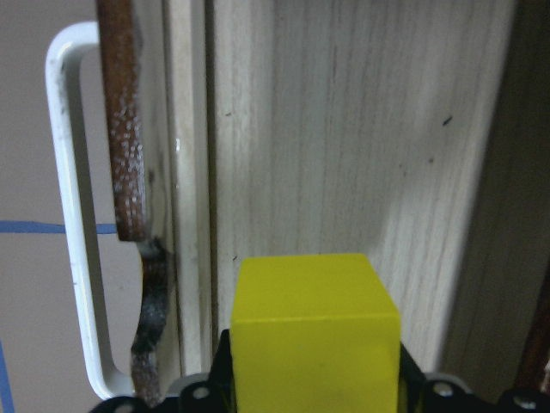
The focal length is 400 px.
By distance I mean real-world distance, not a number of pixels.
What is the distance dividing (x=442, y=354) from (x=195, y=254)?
160 millimetres

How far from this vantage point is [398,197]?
196mm

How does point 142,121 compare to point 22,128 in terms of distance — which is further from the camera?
point 22,128

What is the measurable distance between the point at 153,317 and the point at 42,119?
221 millimetres

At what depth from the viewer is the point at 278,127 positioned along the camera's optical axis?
0.596ft

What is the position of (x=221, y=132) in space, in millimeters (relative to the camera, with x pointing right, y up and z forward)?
(-25, 34, 180)

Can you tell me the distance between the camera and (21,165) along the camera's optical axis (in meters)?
0.300

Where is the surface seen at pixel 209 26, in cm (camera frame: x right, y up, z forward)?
(-2.8, 7.6, 16.6)

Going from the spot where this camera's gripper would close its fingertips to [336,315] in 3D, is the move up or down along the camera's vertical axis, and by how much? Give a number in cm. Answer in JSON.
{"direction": "up", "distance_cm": 2.7}

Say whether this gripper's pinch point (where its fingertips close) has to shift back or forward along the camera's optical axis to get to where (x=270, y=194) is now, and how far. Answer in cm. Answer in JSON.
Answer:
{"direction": "forward", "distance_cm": 3.1}

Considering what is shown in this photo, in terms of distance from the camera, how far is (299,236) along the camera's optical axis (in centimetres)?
19.9

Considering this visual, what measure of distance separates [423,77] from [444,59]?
0.039 ft

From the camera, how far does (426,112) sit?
18.4 cm

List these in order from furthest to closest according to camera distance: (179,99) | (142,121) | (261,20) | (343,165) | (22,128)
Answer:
(22,128) → (343,165) → (261,20) → (179,99) → (142,121)

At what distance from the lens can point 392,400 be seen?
12.4cm

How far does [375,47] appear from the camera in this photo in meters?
0.174

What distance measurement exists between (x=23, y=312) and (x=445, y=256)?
0.336 metres

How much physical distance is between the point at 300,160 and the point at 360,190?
33 millimetres

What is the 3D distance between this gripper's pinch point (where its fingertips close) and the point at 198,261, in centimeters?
5.7

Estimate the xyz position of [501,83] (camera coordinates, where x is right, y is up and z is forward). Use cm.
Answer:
(10.2, 5.7, 18.2)

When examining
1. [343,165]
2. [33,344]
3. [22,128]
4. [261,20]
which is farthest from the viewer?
[33,344]

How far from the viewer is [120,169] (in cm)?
11.4

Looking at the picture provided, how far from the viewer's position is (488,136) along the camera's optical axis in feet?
0.621

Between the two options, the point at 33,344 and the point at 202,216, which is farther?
the point at 33,344

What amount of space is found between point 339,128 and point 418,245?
0.244 ft

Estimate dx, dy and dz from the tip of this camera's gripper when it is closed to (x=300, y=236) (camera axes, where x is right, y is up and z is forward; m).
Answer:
(-0.001, 0.043, 0.038)

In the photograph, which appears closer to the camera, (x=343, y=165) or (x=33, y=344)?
(x=343, y=165)
